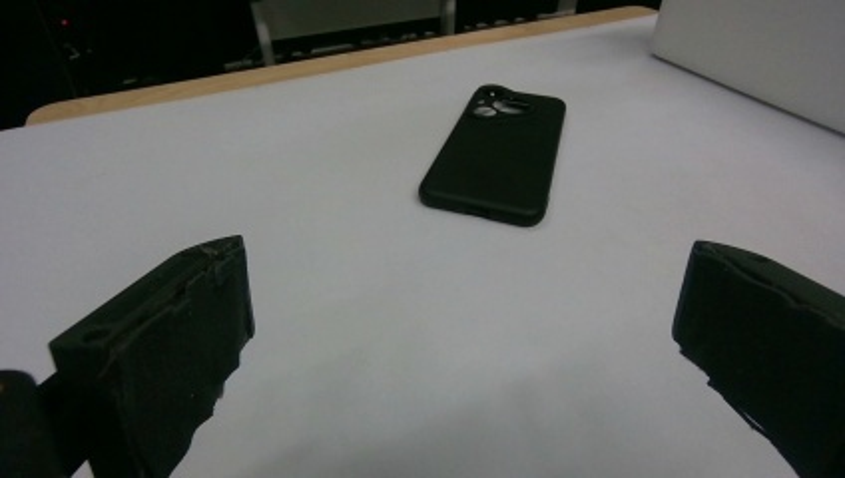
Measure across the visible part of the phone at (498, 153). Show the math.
True size ~ 7.4 cm
Endpoints: (445, 142), (552, 165)
Apparent size = sqrt((552 - 445)**2 + (165 - 142)**2) = 109 px
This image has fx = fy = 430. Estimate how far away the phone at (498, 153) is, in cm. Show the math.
Distance = focal length * true size / apparent size = 430 * 7.4 / 109 = 29.2 cm
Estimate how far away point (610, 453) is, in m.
0.160
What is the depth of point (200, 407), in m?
0.073
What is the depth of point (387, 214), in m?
0.261
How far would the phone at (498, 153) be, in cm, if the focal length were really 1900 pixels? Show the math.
Distance = focal length * true size / apparent size = 1900 * 7.4 / 109 = 129.0 cm
